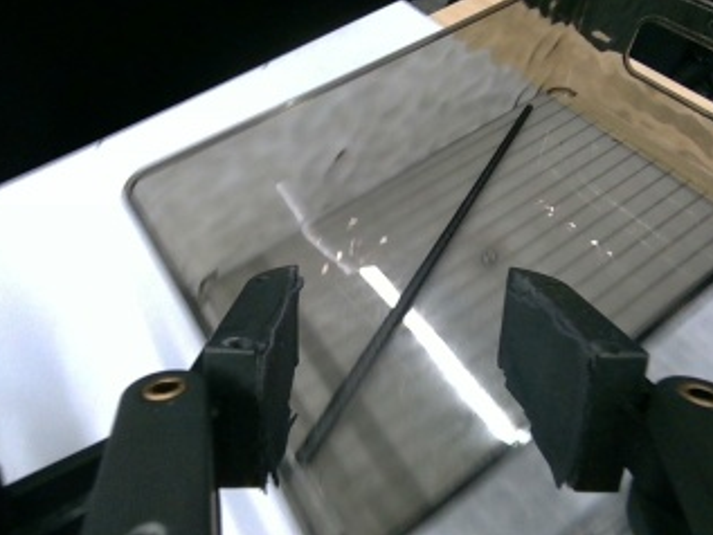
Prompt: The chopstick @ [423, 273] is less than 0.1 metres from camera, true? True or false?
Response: False

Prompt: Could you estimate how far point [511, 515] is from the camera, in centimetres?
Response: Estimated at 18.0 centimetres.

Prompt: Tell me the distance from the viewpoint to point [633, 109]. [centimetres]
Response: Approximately 27.6 centimetres.

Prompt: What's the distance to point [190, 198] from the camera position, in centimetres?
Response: Its depth is about 20.8 centimetres.

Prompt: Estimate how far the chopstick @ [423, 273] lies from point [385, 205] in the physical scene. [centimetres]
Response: They're about 4.8 centimetres apart.

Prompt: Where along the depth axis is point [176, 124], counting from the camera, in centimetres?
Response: 32.1 centimetres, roughly.

